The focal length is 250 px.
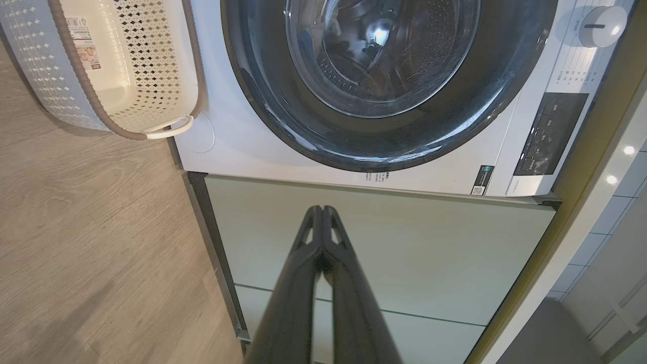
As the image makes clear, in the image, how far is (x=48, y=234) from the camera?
1.168ft

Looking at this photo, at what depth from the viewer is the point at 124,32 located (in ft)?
1.423

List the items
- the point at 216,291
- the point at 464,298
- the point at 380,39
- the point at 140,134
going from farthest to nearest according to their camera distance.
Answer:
the point at 216,291, the point at 464,298, the point at 380,39, the point at 140,134

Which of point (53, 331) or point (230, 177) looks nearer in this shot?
point (53, 331)

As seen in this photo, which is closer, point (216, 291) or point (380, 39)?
point (380, 39)

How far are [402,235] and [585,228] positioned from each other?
347mm

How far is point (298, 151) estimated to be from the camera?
0.460 meters

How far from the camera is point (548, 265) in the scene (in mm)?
493

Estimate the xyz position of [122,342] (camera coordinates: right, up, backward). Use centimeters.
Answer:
(-41.5, -34.5, -49.1)

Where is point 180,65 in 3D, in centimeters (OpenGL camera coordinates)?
(-26.7, 21.0, -46.0)

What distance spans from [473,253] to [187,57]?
70.7 centimetres

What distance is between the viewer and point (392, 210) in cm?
52.7

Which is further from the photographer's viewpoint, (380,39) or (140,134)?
(380,39)

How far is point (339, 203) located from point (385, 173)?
123 mm

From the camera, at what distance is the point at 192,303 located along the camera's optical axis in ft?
2.353

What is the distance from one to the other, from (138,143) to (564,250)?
0.893m

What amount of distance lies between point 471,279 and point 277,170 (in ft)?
1.693

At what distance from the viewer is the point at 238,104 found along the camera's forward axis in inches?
19.27

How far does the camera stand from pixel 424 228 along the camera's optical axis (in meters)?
0.531

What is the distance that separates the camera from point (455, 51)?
15.15 inches

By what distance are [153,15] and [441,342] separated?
1.046 metres

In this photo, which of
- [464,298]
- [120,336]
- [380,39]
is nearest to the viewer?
[380,39]

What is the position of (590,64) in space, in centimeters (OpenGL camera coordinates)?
(40.1, 16.8, -34.3)
